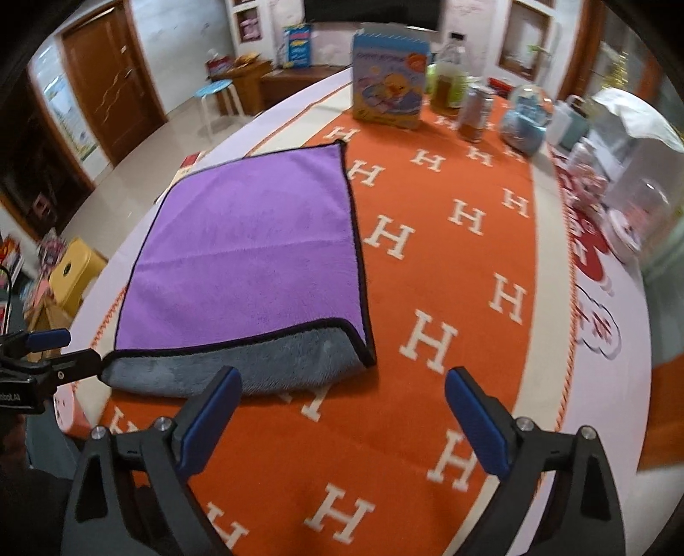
Can you tell how far the point at <337, 205> is from the camera in inches? Leave out the unit.
11.5
From where this photo was taken, how far away is the point at <295, 95> in inches? Leave out the unit.
19.0
So how far away from us is the point at <395, 300> in this picture in inches? Leave out the unit.
9.6
Work out how far the point at <175, 310> is from the camera's viewpoint. (Unit: inches) Leave out the unit.
9.3
What distance separates the point at <295, 95> from the point at <175, 310> in inches? Leave out the unit.
21.6
the depth at the point at <234, 378> in inches? Leave out the unit.
4.2
